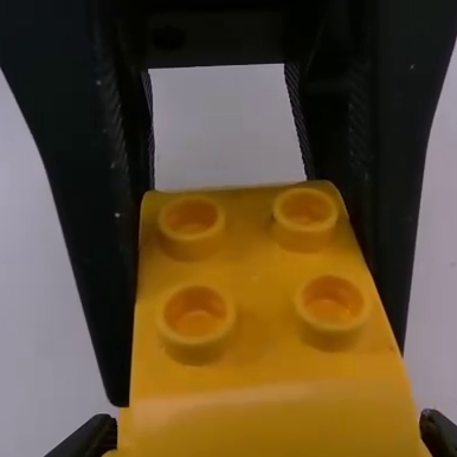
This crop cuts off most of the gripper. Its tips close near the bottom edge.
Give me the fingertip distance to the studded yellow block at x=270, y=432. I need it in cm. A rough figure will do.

About 4cm.

